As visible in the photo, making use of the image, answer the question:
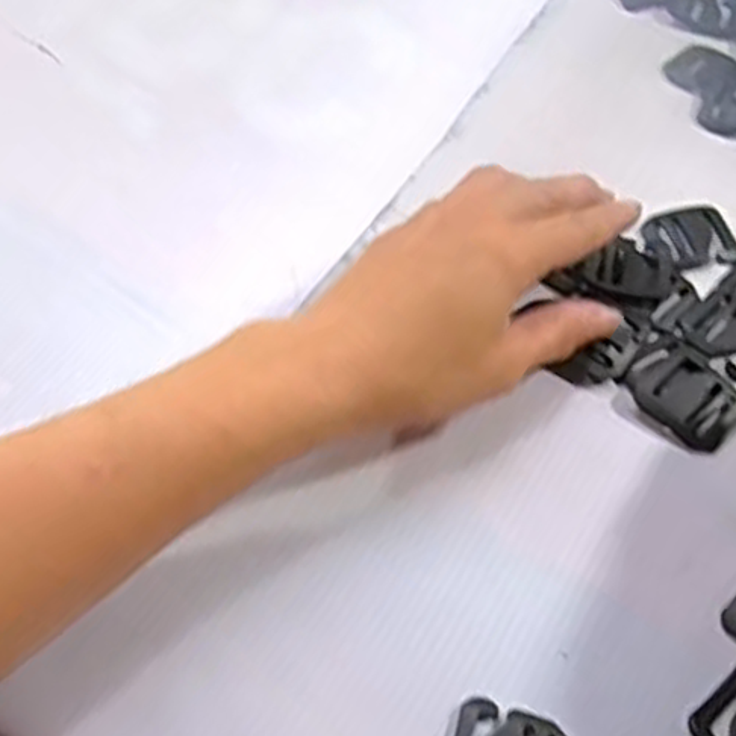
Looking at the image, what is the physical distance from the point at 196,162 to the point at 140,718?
0.243m

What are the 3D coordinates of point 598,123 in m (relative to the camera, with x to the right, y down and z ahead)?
(0.107, -0.113, 0.442)

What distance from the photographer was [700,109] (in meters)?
0.443

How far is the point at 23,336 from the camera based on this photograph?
388 mm

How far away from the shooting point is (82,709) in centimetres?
30.2

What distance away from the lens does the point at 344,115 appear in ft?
1.477

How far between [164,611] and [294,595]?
43 millimetres

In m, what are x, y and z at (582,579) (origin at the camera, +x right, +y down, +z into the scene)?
(0.071, 0.070, 0.323)

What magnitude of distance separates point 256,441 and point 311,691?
3.19 inches

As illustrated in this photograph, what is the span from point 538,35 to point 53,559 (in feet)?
1.154

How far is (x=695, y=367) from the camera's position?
35.9cm

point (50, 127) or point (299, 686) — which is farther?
point (50, 127)

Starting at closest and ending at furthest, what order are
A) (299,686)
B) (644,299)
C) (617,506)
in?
(299,686) → (617,506) → (644,299)

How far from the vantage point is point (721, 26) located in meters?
0.475

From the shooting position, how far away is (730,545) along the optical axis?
12.84 inches

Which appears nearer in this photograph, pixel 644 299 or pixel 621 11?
pixel 644 299

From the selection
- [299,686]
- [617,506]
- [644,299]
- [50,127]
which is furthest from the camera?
[50,127]

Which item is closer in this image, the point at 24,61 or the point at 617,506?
the point at 617,506

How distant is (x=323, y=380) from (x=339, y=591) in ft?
0.246

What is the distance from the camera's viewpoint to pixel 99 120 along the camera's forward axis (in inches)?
17.82

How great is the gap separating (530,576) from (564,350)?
0.081 m

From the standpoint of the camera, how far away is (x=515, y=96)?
45.6cm

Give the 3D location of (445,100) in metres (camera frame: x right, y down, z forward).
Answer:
(0.037, -0.127, 0.455)
